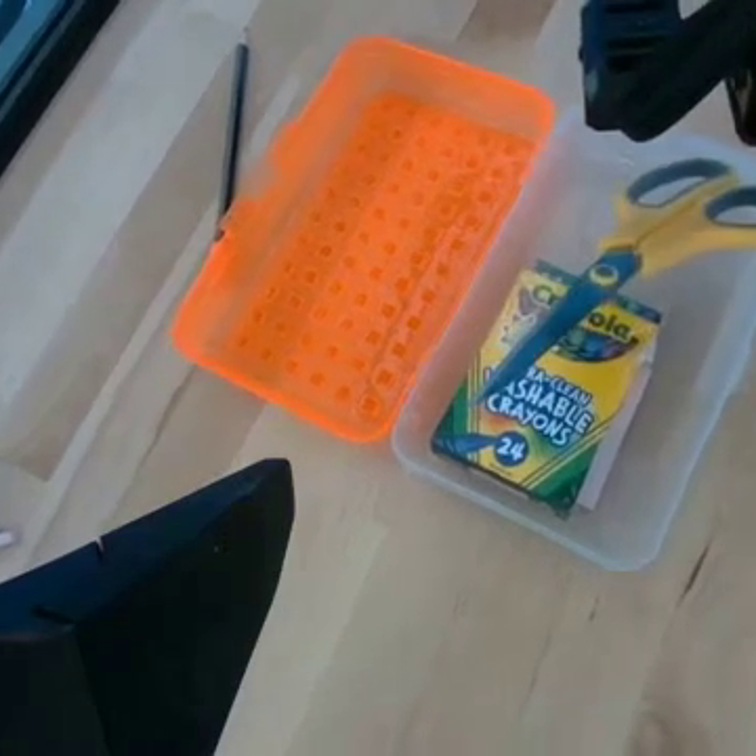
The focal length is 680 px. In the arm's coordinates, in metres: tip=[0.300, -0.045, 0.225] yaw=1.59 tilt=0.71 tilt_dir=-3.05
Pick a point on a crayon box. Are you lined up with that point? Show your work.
Crayon box: at (555, 393)
Going straight down, the gripper lands at: (526, 592)
Offset right in the picture ≈ 0.015 m
Offset up in the picture ≈ 0.085 m
Picture right, in the arm's axes = (cos(yaw), sin(yaw)) = (cos(1.59), sin(1.59)) = (-0.019, 1.000)
Picture up, in the arm's axes = (-sin(yaw), cos(yaw)) = (-1.000, -0.019)
Move = offset right × picture right + offset up × picture up = 0.015 × (-0.019, 1.000) + 0.085 × (-1.000, -0.019) = (-0.085, 0.013) m
Goal = tip + move = (0.300, -0.045) + (-0.085, 0.013) = (0.215, -0.032) m
Length of the move = √((-0.085)² + 0.013²) = 0.086 m
Lined up (within 0.02 m)? 0.086 ≥ 0.02, so no
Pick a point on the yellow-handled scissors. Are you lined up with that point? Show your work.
Yellow-handled scissors: at (677, 227)
Going straight down, the gripper lands at: (526, 592)
Offset right in the picture ≈ 0.067 m
Offset up in the picture ≈ 0.142 m
Picture right, in the arm's axes = (cos(yaw), sin(yaw)) = (cos(1.59), sin(1.59)) = (-0.019, 1.000)
Picture up, in the arm's axes = (-sin(yaw), cos(yaw)) = (-1.000, -0.019)
Move = offset right × picture right + offset up × picture up = 0.067 × (-0.019, 1.000) + 0.142 × (-1.000, -0.019) = (-0.143, 0.064) m
Goal = tip + move = (0.300, -0.045) + (-0.143, 0.064) = (0.157, 0.019) m
Length of the move = √((-0.143)² + 0.064²) = 0.157 m
Lined up (within 0.02 m)? 0.157 ≥ 0.02, so no
